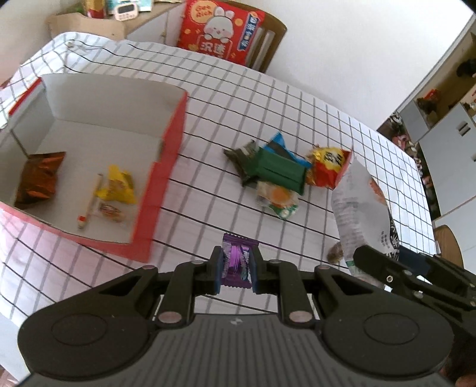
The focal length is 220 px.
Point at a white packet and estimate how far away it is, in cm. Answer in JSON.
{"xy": [364, 219], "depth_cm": 16.8}
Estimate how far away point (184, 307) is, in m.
0.064
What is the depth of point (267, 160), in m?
0.328
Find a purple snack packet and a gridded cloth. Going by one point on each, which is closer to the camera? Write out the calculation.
Purple snack packet: at (237, 247), depth: about 13.2 cm
Gridded cloth: at (237, 105), depth: about 42.8 cm
Comparison: 13.2 < 42.8
Closer: purple snack packet
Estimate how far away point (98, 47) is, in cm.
40.8
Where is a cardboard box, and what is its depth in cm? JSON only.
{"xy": [104, 120], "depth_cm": 31.2}
